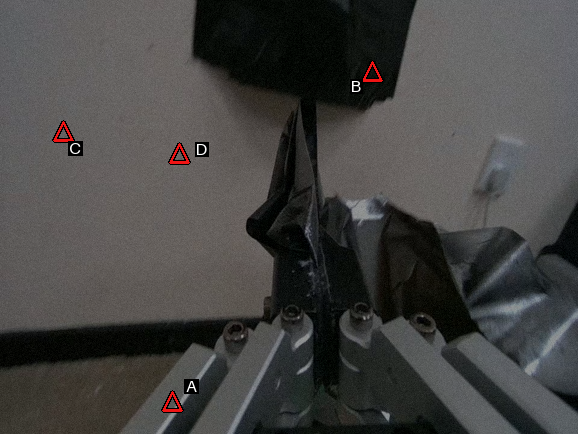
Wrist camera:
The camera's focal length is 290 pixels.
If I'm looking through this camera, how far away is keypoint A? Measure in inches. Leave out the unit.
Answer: 2.9
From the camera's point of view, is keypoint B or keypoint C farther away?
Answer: keypoint B
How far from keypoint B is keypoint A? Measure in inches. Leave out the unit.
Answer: 17.6
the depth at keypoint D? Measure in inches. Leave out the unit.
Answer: 16.9
